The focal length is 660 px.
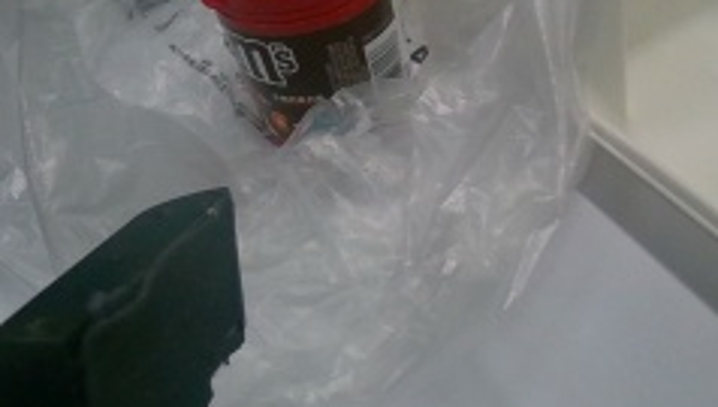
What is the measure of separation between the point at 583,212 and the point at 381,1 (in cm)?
10.0

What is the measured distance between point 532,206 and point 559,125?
30 millimetres

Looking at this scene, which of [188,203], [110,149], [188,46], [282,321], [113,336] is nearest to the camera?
[113,336]

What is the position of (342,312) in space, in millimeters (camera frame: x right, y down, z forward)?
(-4, 32, 197)

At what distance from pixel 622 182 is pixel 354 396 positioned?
118 mm

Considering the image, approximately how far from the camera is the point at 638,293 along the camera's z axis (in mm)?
194

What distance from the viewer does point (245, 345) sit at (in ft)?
0.64

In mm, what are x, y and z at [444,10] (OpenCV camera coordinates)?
(35, -79, 263)

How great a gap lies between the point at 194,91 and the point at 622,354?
0.662 feet

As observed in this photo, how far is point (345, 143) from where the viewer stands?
0.711 feet

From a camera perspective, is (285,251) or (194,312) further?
(285,251)

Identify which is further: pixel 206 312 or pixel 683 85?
pixel 683 85

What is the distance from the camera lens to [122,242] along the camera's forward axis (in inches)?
3.27

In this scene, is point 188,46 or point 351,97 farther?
point 188,46

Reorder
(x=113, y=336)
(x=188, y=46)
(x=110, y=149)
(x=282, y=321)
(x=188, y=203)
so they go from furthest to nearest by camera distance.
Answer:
(x=188, y=46) → (x=110, y=149) → (x=282, y=321) → (x=188, y=203) → (x=113, y=336)

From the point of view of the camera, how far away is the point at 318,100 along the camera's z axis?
23.9 centimetres

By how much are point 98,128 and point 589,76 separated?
16.4 cm

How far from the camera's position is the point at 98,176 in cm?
21.7

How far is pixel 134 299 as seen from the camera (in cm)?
7.2

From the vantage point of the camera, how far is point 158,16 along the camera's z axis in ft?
1.10

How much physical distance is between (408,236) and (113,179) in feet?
0.30

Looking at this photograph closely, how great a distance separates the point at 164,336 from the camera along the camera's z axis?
0.08 metres

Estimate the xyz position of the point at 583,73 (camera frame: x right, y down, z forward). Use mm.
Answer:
(74, -43, 207)
